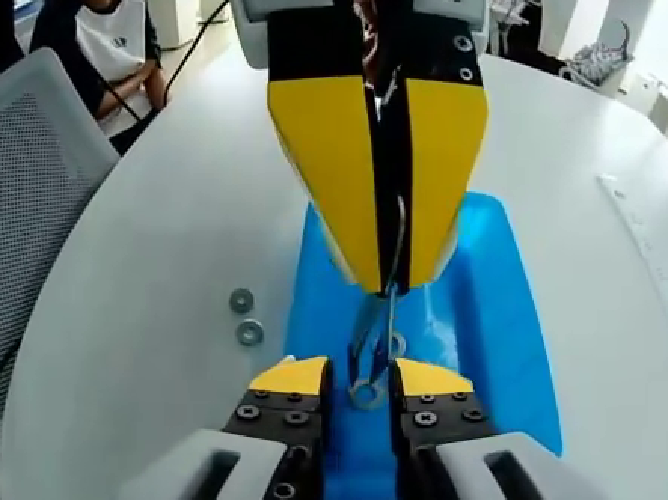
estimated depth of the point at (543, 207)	261 millimeters
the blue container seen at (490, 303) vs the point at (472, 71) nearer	the point at (472, 71)
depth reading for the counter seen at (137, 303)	183 millimeters
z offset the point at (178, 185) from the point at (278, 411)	172 millimeters
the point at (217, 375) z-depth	163 millimeters
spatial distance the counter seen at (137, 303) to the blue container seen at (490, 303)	226 millimeters
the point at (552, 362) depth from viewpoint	169 millimeters
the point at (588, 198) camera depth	277 millimeters
